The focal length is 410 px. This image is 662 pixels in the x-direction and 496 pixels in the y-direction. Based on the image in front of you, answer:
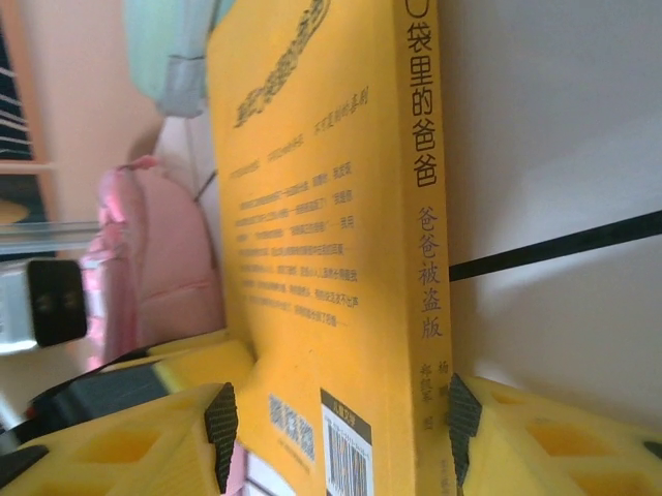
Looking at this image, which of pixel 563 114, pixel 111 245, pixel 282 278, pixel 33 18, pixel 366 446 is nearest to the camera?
pixel 563 114

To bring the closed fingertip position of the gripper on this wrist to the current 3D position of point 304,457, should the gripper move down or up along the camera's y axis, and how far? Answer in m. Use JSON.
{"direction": "down", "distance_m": 0.043}

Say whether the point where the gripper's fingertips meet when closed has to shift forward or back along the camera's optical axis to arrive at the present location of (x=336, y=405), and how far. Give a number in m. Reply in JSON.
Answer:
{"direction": "forward", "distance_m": 0.033}

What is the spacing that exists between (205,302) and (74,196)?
46.0 centimetres

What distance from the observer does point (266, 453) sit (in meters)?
0.19

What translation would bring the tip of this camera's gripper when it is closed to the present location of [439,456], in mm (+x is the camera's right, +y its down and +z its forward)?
(24, 15, 5)

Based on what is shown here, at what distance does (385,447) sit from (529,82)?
9.4 centimetres

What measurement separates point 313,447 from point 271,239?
0.08 metres

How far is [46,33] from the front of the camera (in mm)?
301

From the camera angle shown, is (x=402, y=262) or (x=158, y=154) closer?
(x=402, y=262)

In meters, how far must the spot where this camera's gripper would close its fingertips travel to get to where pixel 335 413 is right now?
0.04

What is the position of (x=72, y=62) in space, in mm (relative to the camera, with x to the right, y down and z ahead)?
(-213, -157, 334)

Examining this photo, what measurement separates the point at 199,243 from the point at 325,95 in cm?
19.1

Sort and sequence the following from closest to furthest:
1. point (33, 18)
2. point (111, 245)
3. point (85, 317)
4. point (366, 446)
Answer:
point (366, 446), point (85, 317), point (33, 18), point (111, 245)

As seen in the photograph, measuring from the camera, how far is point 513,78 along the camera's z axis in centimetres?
8.8

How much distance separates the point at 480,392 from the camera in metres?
0.08

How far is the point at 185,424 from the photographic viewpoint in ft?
0.23

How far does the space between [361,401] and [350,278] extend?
0.04 meters

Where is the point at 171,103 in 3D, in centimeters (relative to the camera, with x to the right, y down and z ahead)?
(-9.8, -9.1, 24.9)

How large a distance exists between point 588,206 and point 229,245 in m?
0.16

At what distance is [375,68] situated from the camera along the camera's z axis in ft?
0.32

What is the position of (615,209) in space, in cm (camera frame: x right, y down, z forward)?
(5.2, -0.8, 7.4)

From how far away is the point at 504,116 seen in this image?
9.0cm

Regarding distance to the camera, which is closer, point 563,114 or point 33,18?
point 563,114

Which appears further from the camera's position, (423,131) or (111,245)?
(111,245)

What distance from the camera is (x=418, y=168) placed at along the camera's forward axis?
0.303ft

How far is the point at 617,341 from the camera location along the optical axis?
0.07m
